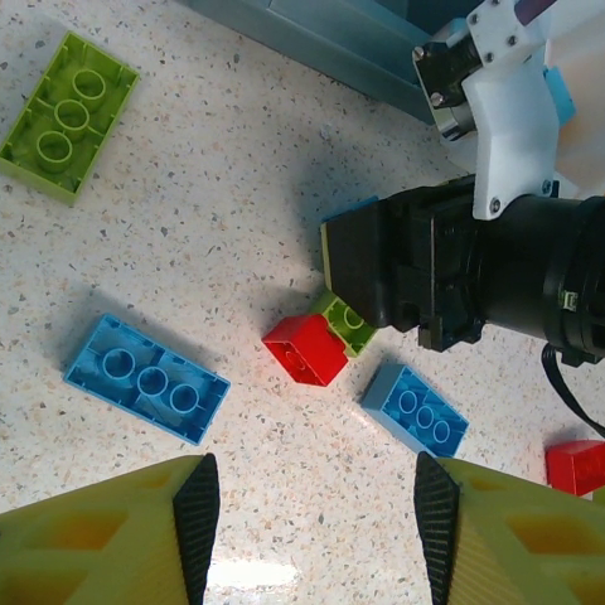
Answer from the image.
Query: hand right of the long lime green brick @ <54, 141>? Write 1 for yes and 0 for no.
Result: 1
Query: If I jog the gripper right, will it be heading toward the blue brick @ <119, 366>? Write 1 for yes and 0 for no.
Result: 0
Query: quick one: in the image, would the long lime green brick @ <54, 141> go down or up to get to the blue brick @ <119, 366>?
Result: down
